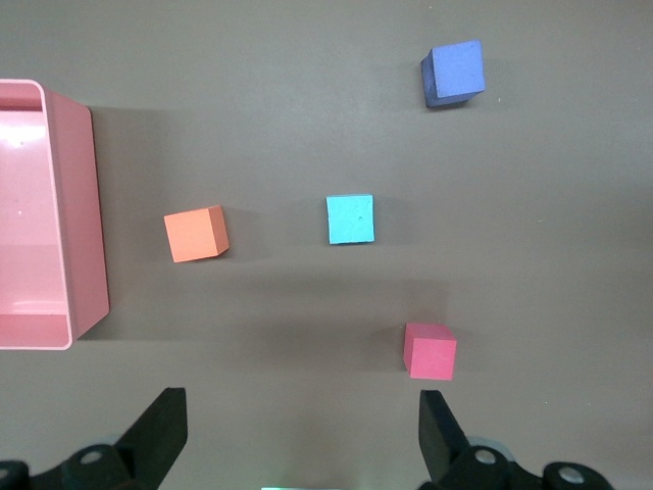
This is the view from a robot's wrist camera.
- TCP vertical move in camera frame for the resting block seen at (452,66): up
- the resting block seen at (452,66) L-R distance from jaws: right: 0.157 meters
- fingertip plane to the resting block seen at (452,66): 0.330 meters
